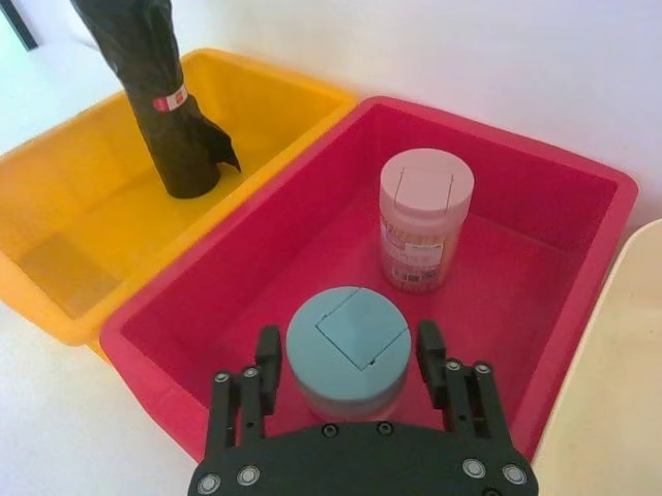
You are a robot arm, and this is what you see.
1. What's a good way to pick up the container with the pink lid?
Grip it gently around its sides and lift it straight up, keeping it upright.
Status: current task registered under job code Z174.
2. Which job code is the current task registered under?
Job code Z174
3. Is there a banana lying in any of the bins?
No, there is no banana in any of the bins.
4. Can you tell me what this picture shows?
A black gripper is positioned around a blue-lidded container in a pinkish-red bin that also holds a pink-lidded container, with a yellow bin and something dark beside it.
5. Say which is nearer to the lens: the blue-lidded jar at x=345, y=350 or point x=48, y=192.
blue-lidded jar at x=345, y=350
